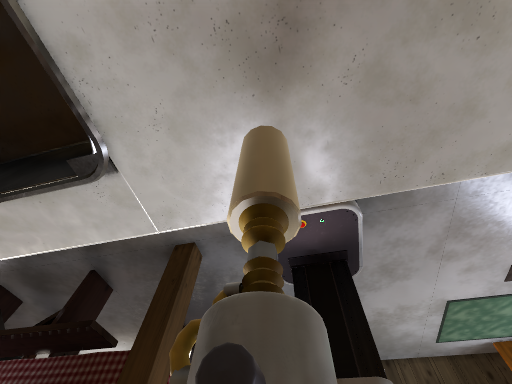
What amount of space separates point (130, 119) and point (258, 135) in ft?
0.546

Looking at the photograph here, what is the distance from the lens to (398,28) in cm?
20.8

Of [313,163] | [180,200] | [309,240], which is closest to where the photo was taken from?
[313,163]

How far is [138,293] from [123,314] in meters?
0.397

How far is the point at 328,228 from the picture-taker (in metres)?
1.193

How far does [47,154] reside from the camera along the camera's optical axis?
44.7cm

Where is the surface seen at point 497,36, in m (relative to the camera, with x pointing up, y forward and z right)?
(0.133, 0.208, 0.207)

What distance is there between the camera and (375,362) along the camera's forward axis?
2.968 feet

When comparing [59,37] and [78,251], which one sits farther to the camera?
[78,251]

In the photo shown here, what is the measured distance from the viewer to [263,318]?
0.061 m

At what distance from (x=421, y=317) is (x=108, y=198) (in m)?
2.553

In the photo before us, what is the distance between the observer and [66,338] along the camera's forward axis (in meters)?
1.510

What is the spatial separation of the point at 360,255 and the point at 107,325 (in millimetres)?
2389

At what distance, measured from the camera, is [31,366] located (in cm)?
138.2

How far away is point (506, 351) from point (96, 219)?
327.8cm

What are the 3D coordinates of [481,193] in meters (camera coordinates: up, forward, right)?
(-0.008, 1.342, 1.245)

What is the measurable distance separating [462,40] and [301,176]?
0.612 ft

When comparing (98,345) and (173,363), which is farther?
(98,345)

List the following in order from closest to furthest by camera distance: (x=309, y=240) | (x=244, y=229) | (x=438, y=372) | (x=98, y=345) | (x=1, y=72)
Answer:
(x=244, y=229)
(x=1, y=72)
(x=309, y=240)
(x=98, y=345)
(x=438, y=372)

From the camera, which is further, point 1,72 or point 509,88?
point 1,72

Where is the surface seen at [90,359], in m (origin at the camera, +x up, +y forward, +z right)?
(-0.912, 1.323, -0.901)

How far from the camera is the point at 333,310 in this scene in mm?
1093

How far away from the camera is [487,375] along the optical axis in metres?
2.201
